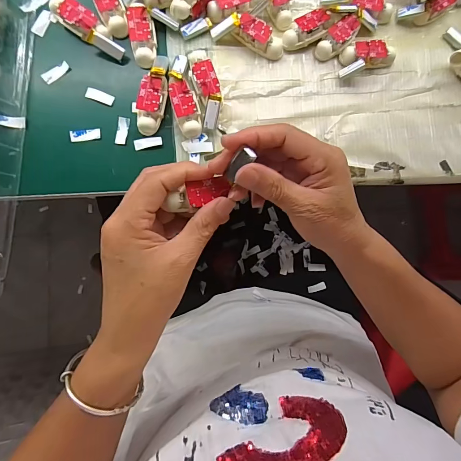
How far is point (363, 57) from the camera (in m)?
0.346
